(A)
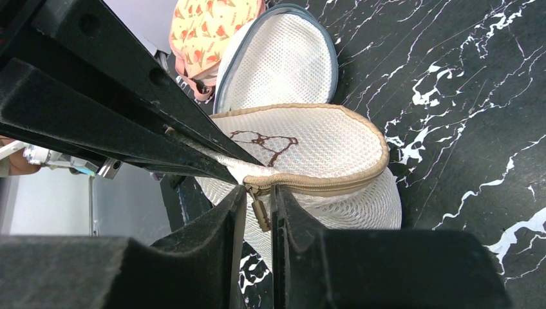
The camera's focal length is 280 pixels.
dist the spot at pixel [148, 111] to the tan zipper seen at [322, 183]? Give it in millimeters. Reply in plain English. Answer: Around 98 mm.
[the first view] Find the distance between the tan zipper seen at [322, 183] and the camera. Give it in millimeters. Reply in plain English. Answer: Roughly 157 mm.
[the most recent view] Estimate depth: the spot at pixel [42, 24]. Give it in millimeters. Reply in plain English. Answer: Its depth is about 99 mm.
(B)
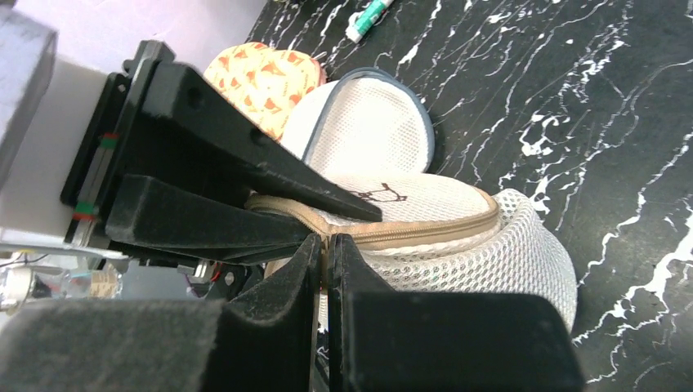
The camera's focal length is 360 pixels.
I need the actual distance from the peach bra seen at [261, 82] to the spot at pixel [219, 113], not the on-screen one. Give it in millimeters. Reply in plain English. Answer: 453 mm or so.
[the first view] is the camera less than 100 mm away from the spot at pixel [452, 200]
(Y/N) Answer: N
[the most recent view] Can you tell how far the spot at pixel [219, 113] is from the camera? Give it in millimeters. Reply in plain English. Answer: Close to 134 mm.
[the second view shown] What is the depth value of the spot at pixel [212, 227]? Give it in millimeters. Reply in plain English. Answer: Roughly 136 mm from the viewpoint.
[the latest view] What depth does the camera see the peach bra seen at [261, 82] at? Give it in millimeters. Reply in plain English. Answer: Maybe 553 mm.
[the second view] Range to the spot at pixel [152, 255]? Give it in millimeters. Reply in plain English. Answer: The depth is 144 mm.
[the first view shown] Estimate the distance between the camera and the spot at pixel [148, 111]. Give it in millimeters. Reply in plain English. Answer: 136 mm from the camera.
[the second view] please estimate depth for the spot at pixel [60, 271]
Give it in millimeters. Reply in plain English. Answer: About 761 mm from the camera.
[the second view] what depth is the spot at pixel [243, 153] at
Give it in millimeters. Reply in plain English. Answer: Depth: 144 mm.
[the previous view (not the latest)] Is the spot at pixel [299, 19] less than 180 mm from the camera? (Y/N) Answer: N
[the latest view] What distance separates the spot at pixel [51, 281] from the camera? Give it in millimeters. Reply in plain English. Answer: It's about 744 mm away.
